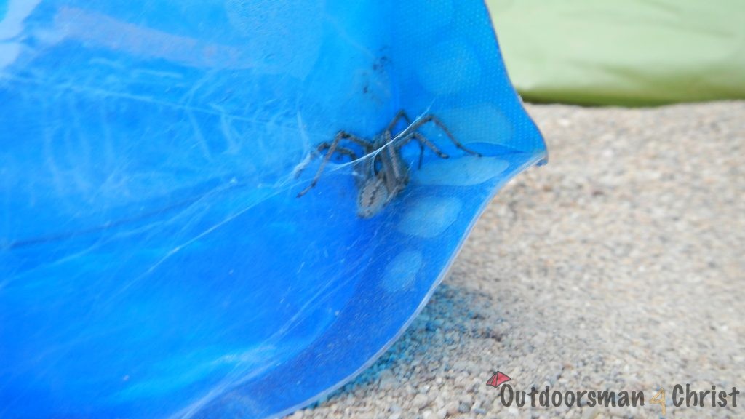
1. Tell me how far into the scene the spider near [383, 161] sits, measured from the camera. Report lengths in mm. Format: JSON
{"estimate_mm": 178}
